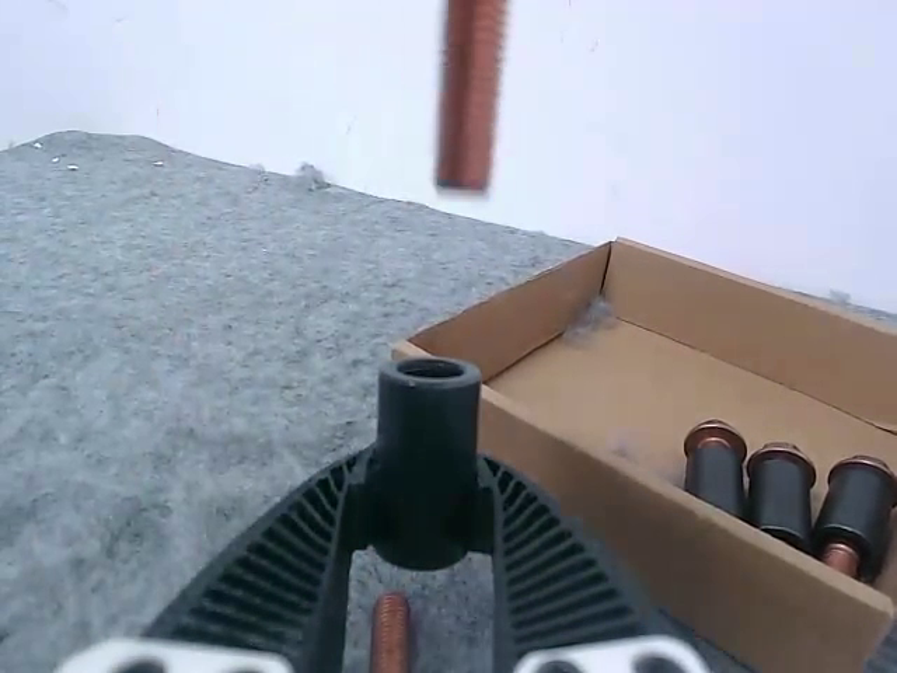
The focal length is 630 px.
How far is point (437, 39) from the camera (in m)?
0.453
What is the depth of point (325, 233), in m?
0.437
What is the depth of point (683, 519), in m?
0.169
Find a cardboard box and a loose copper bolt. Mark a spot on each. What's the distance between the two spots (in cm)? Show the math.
Cardboard box: pixel (638, 380), depth ≈ 28.7 cm
Loose copper bolt: pixel (388, 628), depth ≈ 16.7 cm
Difference in the image plane ≈ 11.4 cm
Depth difference = 28.7 − 16.7 = 12.0 cm
Total distance = √(difference in the image plane² + depth difference²) = √(11.4² + 12.0²) = 16.6 cm
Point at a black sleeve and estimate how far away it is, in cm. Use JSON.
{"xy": [428, 449], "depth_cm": 11.2}
